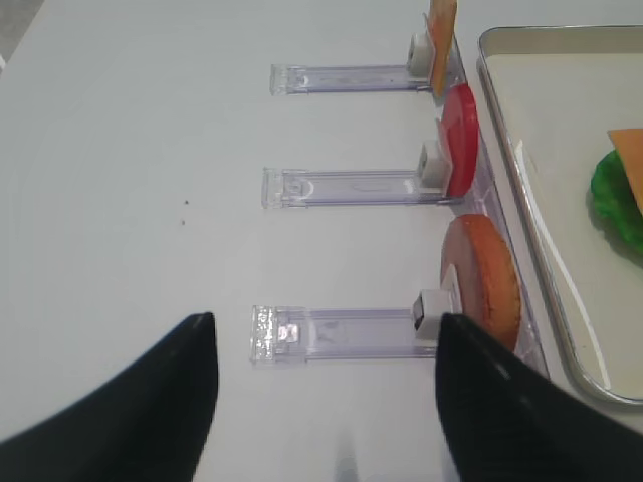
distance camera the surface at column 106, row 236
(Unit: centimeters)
Maybe 40.4cm.
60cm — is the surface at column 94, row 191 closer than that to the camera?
Yep
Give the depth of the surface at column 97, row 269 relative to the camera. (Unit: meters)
Somewhere near 0.386m.
